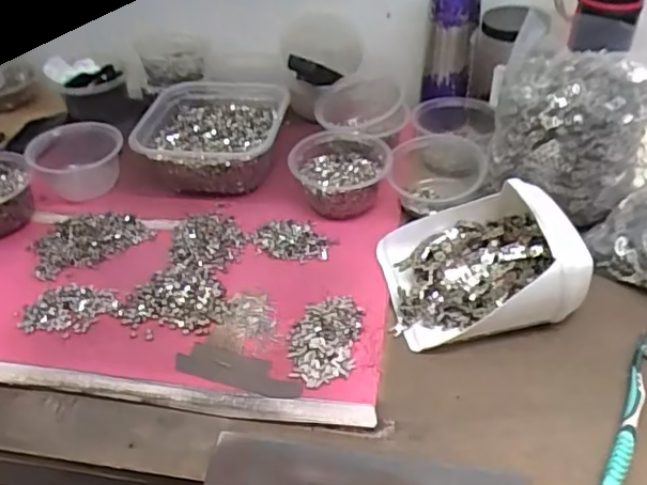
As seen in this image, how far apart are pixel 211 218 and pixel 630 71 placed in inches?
18.43

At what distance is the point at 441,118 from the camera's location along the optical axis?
0.825 metres

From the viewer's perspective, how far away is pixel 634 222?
24.36 inches

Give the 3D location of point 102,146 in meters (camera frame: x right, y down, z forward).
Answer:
(-0.274, -0.118, 0.755)

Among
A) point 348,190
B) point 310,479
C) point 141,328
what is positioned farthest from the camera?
point 348,190

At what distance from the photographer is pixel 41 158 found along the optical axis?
29.92 inches

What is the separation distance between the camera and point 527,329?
0.575 meters

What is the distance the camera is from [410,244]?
0.647 metres

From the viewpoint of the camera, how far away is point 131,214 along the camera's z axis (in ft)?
2.330

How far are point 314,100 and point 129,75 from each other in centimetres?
27.8

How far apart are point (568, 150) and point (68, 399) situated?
0.522 metres

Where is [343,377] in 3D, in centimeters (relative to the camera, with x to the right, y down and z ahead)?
(1.8, 11.9, 53.8)

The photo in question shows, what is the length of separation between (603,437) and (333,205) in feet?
1.136

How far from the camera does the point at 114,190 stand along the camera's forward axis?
74.7 centimetres

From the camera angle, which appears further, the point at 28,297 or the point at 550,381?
the point at 28,297

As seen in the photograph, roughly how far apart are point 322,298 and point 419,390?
132 millimetres

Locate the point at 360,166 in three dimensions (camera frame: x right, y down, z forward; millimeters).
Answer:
(44, -90, 720)

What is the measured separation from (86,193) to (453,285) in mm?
459

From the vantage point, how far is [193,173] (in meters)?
0.720

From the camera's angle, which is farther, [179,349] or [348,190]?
[348,190]

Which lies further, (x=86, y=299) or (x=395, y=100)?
(x=395, y=100)

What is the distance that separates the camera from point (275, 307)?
602 mm

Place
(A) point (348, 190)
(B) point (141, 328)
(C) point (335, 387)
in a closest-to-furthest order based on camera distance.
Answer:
(C) point (335, 387), (B) point (141, 328), (A) point (348, 190)
